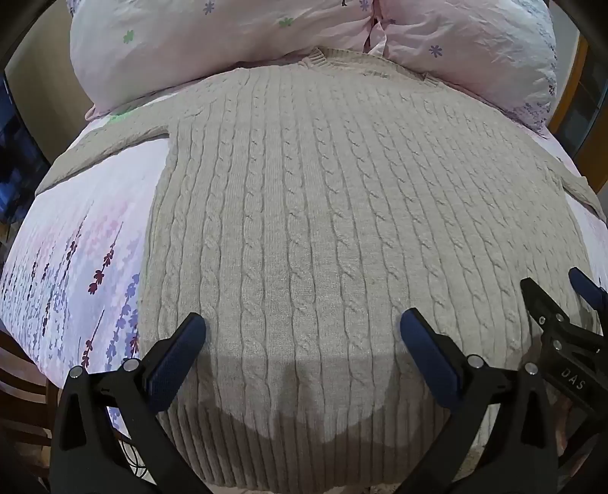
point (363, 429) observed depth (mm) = 88
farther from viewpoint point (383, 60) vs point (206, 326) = point (383, 60)
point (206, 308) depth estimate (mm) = 119
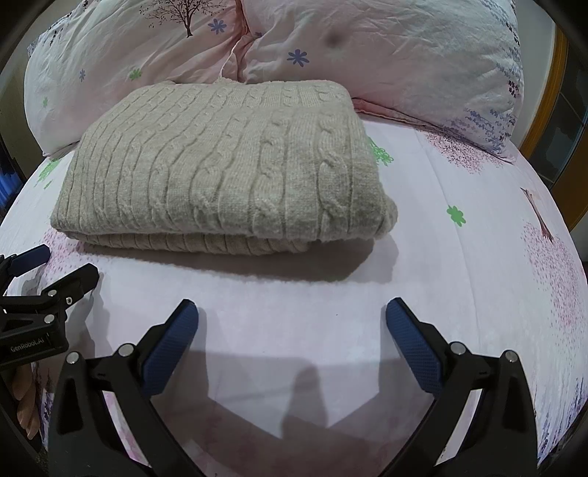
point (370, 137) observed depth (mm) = 230
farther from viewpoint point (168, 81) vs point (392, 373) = point (168, 81)
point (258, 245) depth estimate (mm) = 131
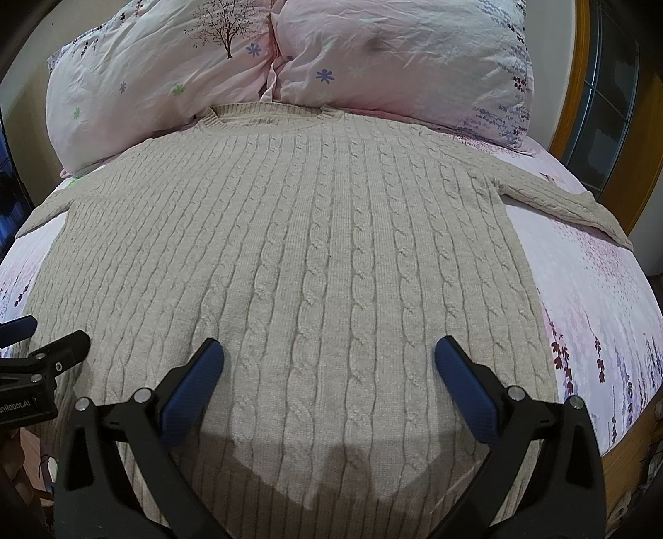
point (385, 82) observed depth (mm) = 292
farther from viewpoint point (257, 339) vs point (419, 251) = point (419, 251)
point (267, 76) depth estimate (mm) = 323
